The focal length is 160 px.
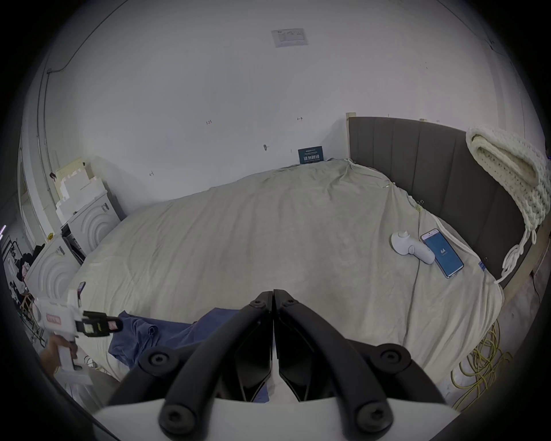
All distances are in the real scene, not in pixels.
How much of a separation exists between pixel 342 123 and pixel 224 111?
82.2cm

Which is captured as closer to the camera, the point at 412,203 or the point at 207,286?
the point at 207,286

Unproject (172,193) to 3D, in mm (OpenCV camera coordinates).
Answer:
(-878, -236, 1193)

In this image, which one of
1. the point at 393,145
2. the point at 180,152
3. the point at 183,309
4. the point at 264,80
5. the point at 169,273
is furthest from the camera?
the point at 180,152

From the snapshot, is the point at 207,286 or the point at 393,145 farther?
the point at 393,145

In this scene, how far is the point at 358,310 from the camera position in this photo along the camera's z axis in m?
0.264

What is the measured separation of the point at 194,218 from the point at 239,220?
28.2cm

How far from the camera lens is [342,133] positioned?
101.2 centimetres

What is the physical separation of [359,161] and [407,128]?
0.477 m

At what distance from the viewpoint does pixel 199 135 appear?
38.53 inches

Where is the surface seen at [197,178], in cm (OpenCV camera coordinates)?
(-61.0, -33.1, 114.4)

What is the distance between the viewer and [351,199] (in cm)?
57.2

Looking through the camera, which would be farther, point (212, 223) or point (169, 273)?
point (212, 223)

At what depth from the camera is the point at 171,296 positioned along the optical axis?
0.369 meters

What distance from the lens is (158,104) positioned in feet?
2.604

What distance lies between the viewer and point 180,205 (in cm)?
96.3

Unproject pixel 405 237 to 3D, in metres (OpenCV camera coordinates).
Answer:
(0.326, 0.041, 0.327)

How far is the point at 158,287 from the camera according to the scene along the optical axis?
15.71 inches

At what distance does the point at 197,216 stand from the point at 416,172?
0.951 metres

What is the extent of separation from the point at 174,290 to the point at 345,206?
62.2 centimetres

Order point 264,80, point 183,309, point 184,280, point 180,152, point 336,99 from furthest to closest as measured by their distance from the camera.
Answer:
point 180,152
point 336,99
point 264,80
point 184,280
point 183,309

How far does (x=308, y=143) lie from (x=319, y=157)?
0.136 metres

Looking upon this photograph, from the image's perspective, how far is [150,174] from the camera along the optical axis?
1084 millimetres
